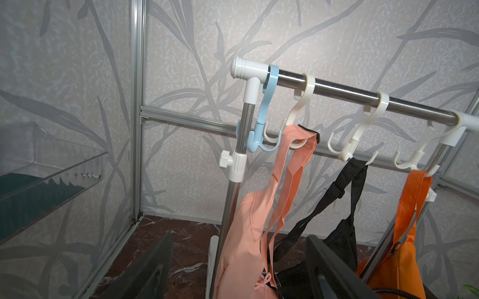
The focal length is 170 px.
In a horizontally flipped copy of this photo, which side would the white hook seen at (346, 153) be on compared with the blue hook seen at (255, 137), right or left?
left
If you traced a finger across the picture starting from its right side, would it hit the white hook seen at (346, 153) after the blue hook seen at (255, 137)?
no
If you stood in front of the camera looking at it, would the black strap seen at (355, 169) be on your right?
no
